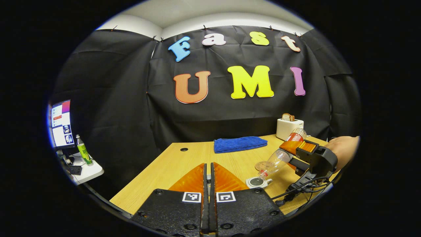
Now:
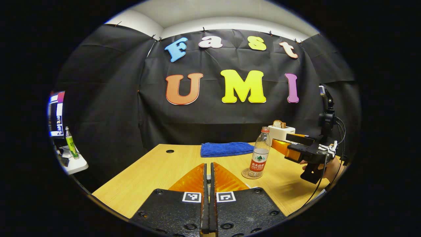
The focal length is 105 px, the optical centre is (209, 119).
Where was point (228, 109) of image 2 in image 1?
[238, 105]
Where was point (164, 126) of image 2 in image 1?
[176, 125]
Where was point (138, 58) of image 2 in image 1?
[142, 60]
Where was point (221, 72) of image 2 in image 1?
[228, 69]
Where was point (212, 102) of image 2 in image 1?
[221, 99]
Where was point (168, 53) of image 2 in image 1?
[172, 53]
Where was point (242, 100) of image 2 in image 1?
[251, 95]
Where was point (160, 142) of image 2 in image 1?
[173, 141]
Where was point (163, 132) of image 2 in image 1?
[175, 131]
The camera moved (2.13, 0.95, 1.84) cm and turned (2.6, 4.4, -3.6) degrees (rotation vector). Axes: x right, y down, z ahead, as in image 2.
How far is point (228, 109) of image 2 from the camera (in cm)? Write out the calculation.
Same point in image 1: (238, 105)
Lens distortion: small
With the camera's turn undone = (238, 105) rotated by (-2.6, -4.4, 3.6) degrees = (230, 112)
Parallax in y = 112 − 109 = 3 px, too small to triangulate
Depth by eye ≈ 73.8 cm
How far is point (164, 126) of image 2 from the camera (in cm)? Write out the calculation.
Same point in image 1: (176, 125)
Lens distortion: small
With the camera's turn undone = (176, 125) rotated by (-2.6, -4.4, 3.6) degrees = (166, 128)
Parallax in x = 166 − 164 = 2 px, too small to triangulate
Depth by eye ≈ 76.0 cm
